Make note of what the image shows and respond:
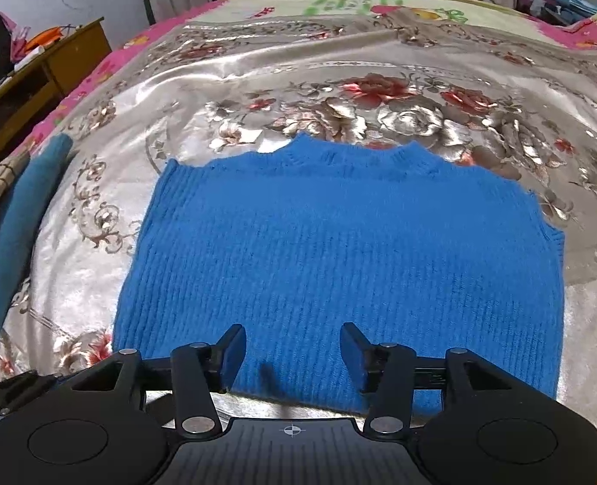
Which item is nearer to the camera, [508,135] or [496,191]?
[496,191]

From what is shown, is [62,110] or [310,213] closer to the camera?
[310,213]

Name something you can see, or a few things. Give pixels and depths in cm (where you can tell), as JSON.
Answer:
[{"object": "wooden desk", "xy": [35, 81]}, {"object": "folded teal garment", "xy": [22, 236], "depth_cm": 30.3}]

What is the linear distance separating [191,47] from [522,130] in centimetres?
70.3

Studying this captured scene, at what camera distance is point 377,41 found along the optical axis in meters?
0.51

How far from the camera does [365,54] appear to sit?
1.589 ft

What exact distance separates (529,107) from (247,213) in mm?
421

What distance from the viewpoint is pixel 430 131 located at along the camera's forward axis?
1.082ft

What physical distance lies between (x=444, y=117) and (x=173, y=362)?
385 mm

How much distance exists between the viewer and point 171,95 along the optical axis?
1.452ft

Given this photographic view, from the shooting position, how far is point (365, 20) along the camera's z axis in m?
0.58

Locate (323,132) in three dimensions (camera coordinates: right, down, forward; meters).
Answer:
(0.029, -0.126, 0.351)

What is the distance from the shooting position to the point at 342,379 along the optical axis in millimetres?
176

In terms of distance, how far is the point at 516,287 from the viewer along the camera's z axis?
0.619 feet

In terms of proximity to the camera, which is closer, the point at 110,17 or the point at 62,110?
the point at 62,110

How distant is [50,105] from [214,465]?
4.804 feet

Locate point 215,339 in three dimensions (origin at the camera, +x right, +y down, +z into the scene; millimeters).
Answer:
(-55, 64, 204)

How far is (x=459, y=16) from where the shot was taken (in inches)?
24.73
